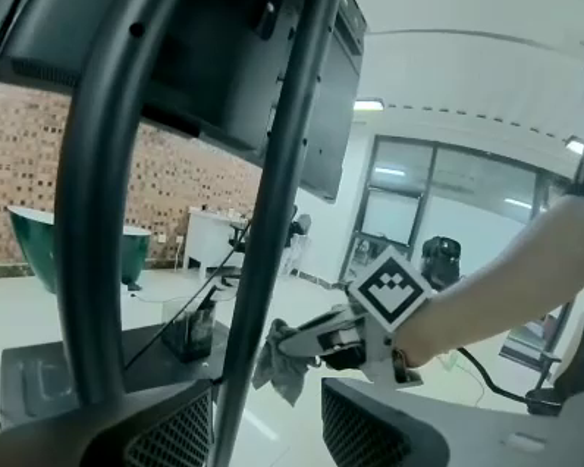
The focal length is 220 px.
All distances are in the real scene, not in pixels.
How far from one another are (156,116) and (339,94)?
545 mm

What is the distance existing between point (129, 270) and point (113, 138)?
2161 millimetres

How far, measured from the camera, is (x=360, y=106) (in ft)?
8.818

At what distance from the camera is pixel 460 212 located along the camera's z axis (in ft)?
9.968

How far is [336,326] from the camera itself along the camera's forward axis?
228mm

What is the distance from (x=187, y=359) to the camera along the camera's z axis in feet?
1.077

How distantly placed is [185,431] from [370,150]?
4.108 m

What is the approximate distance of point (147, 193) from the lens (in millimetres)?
2200

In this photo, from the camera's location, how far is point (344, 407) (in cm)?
6.5

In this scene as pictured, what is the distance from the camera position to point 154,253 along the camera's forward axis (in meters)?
2.375

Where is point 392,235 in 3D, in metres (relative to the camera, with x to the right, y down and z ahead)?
(1.630, 0.004, 3.510)

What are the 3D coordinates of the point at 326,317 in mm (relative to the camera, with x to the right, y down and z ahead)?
(42, 98, 248)

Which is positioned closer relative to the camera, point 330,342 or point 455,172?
point 330,342

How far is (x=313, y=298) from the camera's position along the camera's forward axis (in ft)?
9.751

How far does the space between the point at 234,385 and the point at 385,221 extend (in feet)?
12.177

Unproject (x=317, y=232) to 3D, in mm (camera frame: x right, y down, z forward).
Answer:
(442, -18, 3846)

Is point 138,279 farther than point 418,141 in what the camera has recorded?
No

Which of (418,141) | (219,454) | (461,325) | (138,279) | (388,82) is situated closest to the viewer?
(461,325)

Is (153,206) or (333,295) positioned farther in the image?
(333,295)

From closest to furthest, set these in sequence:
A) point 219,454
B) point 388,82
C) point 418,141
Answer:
point 219,454 < point 388,82 < point 418,141

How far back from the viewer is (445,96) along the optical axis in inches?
98.09

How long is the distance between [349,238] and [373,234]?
0.402m

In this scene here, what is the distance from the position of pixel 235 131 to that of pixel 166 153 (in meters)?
2.524
